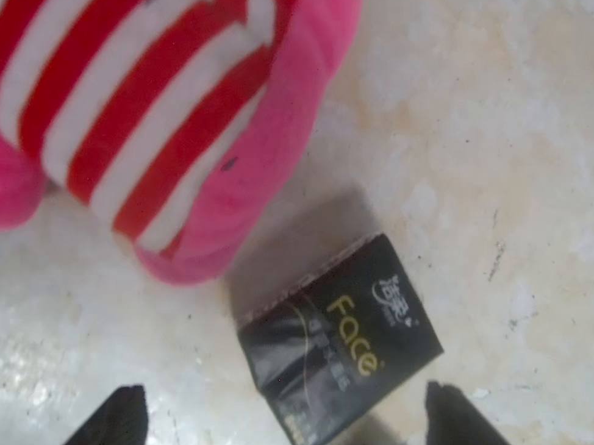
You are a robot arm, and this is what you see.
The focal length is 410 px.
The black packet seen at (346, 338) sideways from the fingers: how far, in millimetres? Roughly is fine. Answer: Roughly 17 mm right for the black packet seen at (346, 338).
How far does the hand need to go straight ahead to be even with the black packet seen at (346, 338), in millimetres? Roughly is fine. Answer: Roughly 37 mm ahead of the tips.
